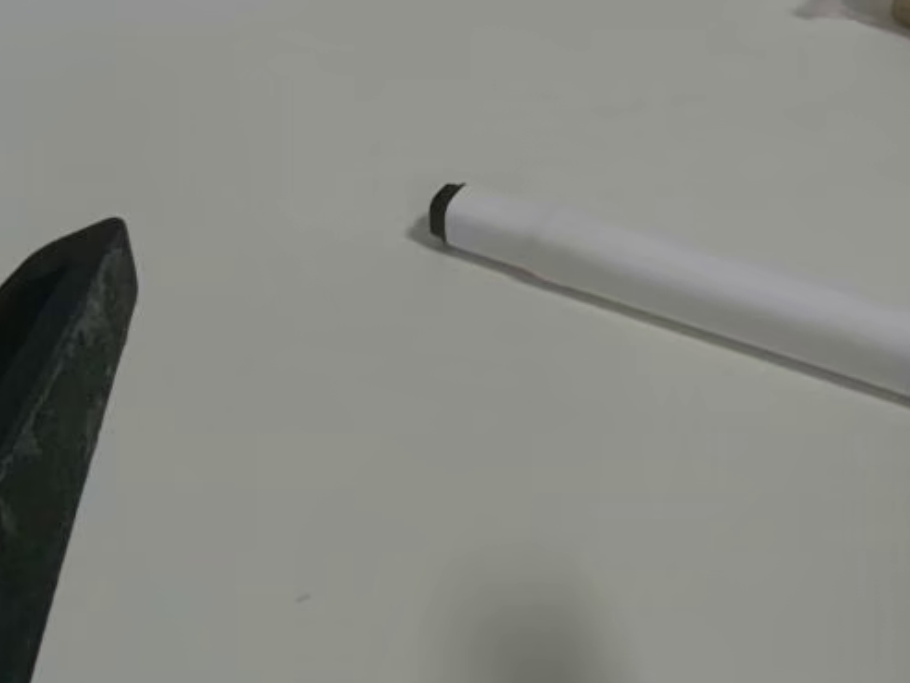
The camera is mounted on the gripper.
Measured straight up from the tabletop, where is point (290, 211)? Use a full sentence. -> Relative to the tabletop, the height of point (290, 211) is 0.0 centimetres.
